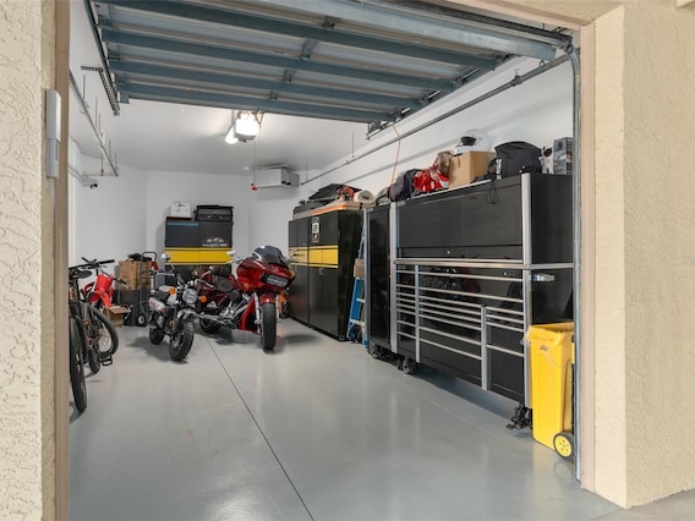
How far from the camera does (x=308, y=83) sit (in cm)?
323

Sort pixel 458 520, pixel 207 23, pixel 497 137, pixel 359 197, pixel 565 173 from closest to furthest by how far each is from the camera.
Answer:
pixel 458 520, pixel 207 23, pixel 565 173, pixel 497 137, pixel 359 197

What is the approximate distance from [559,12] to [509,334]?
1.82 meters

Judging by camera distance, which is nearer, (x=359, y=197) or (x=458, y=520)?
(x=458, y=520)

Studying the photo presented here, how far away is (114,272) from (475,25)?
24.5 feet

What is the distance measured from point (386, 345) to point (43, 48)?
3.71 m

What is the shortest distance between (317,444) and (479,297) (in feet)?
4.84

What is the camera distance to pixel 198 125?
5708 mm

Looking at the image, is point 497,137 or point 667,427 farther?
point 497,137

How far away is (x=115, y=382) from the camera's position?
3.68 metres

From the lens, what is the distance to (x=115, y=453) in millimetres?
2342

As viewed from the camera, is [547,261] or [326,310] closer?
[547,261]

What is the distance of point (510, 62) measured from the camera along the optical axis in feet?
11.8

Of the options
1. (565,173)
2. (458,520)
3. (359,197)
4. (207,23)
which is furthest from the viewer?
(359,197)

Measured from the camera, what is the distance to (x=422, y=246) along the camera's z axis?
374 centimetres

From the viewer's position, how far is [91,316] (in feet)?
12.7

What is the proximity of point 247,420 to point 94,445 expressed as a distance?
0.88 meters

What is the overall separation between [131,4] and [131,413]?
8.18ft

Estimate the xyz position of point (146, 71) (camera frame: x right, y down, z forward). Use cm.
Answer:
(-133, -125, 284)

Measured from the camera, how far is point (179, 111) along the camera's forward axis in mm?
5160

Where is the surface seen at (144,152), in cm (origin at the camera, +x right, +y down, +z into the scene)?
(-335, -179, 712)

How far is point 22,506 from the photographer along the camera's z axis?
3.27 feet

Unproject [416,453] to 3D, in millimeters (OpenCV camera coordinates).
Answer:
(376, 1053, 2396)
